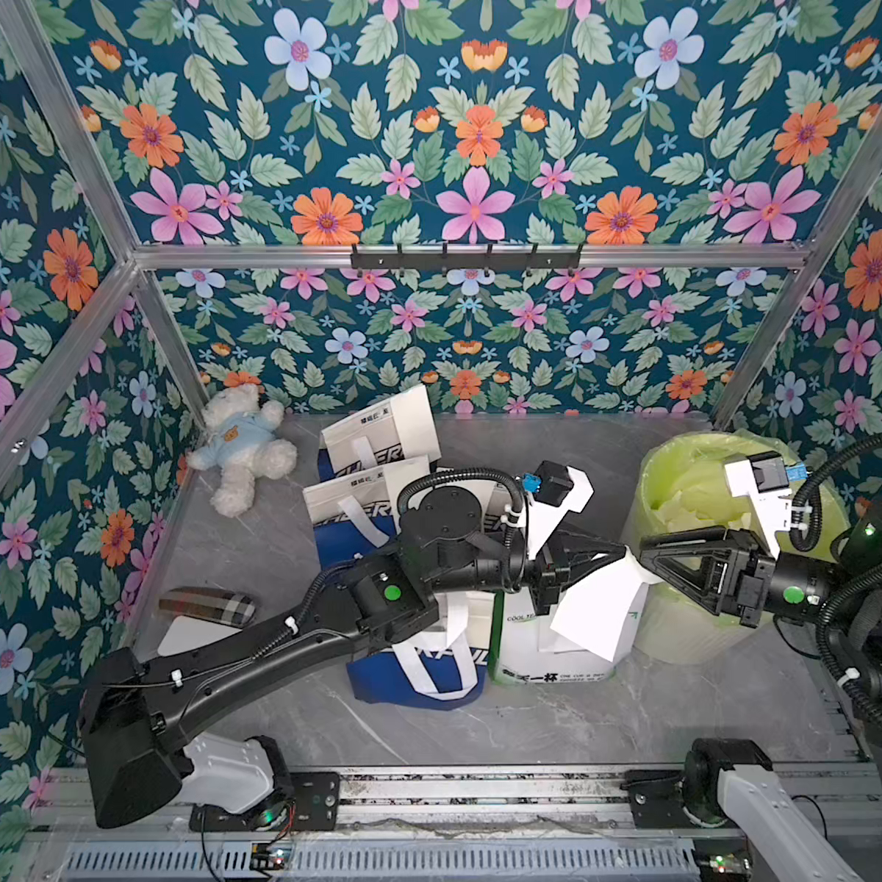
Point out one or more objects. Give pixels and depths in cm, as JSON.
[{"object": "white teddy bear blue shirt", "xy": [244, 446], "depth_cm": 107.1}]
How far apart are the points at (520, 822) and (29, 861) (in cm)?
66.3
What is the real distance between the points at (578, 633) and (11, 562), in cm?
74.1
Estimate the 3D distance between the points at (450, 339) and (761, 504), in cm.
75.2
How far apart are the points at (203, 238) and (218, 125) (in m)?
0.196
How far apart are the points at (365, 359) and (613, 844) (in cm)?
93.7
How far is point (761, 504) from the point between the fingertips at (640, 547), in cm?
11.0
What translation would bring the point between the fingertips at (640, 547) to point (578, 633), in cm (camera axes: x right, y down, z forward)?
-5.1, 9.4, 3.6
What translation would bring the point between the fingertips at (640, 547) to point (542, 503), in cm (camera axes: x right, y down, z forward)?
-10.1, -4.4, -3.1
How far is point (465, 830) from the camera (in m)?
0.735
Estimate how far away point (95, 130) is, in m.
0.810
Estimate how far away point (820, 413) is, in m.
0.963
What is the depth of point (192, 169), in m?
0.848
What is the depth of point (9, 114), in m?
0.706
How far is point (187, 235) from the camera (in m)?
0.937
